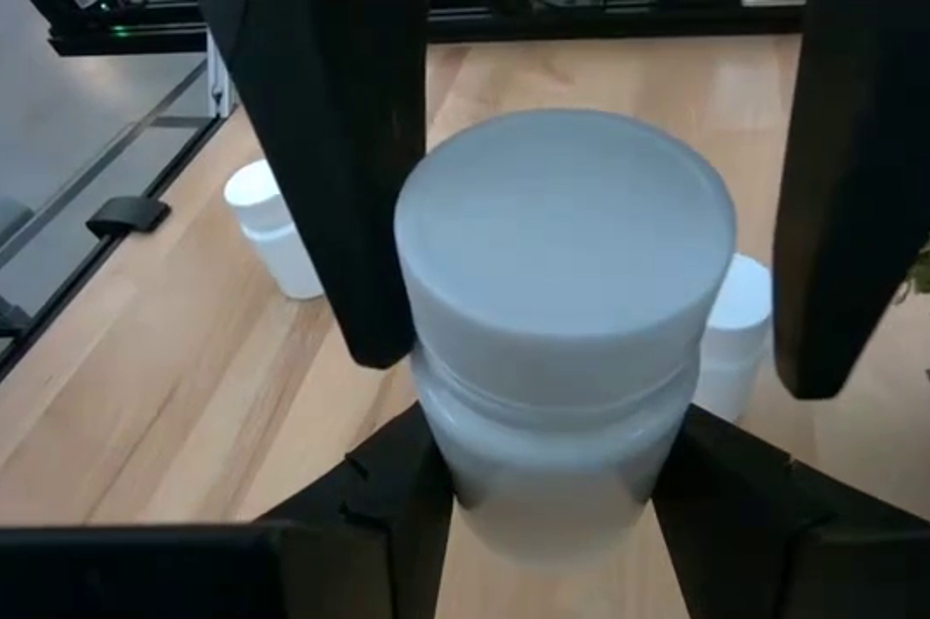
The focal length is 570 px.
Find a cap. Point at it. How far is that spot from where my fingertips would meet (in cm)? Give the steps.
Where the fingertips would meet: at (547, 412), depth ≈ 10.9 cm
Cap: at (563, 252), depth ≈ 5.6 cm
Ahead = object depth - fingertip depth = 5.6 - 10.9 = -5.3 cm
Right of the fingertips ≈ -0.4 cm
Down from the fingertips ≈ -2.5 cm
Total distance = sqrt(ahead^2 + right^2 + down^2) = sqrt((-5.3)^2 + (-0.4)^2 + (-2.5)^2) = 5.9 cm
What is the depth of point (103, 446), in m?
0.279
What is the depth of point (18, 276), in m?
0.378
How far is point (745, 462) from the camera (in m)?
0.073
